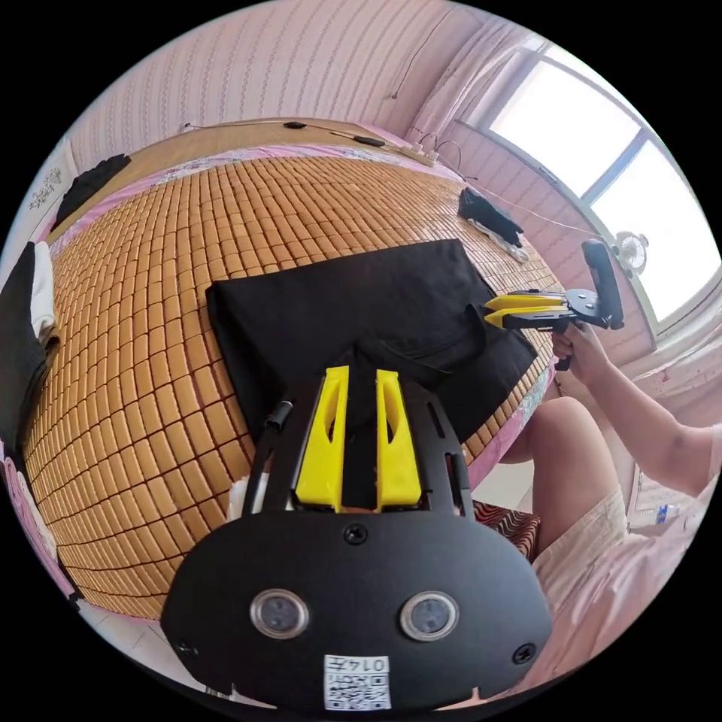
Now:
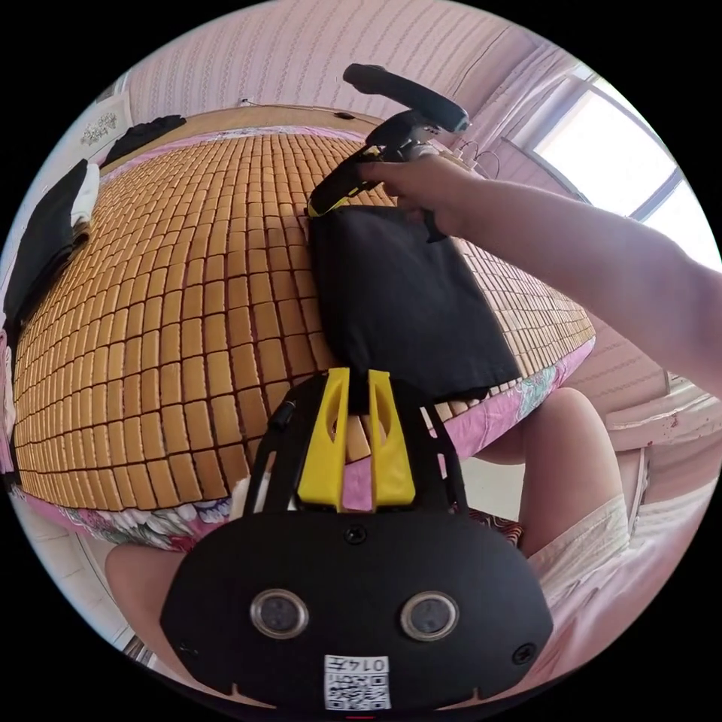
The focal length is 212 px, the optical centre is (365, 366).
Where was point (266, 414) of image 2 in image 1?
hidden
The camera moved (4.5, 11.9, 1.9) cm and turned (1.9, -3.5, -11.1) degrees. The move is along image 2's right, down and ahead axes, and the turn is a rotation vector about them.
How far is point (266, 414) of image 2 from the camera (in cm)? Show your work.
In image 1: hidden, so can't triangulate
Depth: about 19.0 cm
